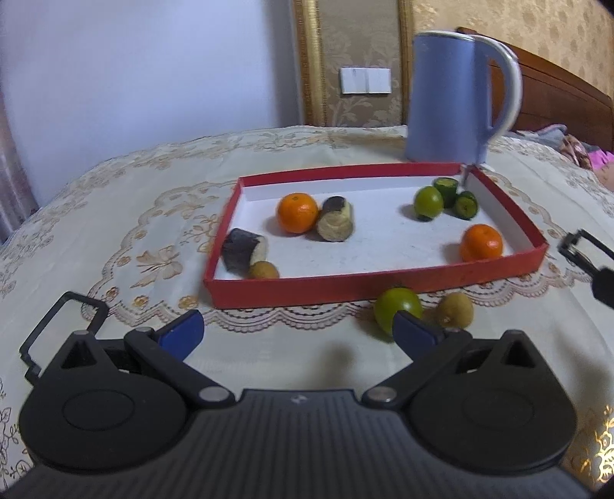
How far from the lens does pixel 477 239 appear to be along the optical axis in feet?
0.719

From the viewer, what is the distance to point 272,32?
2.495 ft

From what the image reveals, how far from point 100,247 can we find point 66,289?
80mm

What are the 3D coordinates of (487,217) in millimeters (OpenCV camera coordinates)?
(231, -30, 293)

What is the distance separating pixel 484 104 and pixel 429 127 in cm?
10.4

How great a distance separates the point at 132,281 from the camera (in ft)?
0.845

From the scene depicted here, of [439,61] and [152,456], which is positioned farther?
[439,61]

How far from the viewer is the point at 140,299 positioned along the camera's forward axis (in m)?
0.236

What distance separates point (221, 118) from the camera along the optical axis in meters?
0.903

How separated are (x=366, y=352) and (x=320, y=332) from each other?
3.7 cm

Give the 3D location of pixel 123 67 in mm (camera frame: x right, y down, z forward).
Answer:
(-612, -613, 724)

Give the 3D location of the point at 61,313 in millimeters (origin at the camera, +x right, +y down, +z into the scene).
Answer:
(-254, 76, 221)

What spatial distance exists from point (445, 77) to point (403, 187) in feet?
0.623

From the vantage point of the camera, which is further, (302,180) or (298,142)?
(298,142)

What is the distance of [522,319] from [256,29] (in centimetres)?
101.1

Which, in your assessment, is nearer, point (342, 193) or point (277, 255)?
point (277, 255)

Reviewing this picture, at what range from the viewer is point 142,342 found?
0.079 m

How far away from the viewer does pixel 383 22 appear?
70.4 centimetres

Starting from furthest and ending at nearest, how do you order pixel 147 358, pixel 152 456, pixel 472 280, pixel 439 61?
1. pixel 439 61
2. pixel 472 280
3. pixel 147 358
4. pixel 152 456

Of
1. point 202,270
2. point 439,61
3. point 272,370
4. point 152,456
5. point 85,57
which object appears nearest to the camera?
point 152,456

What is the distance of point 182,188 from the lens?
432 millimetres

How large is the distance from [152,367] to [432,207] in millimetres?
296

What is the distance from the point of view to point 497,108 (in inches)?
33.24
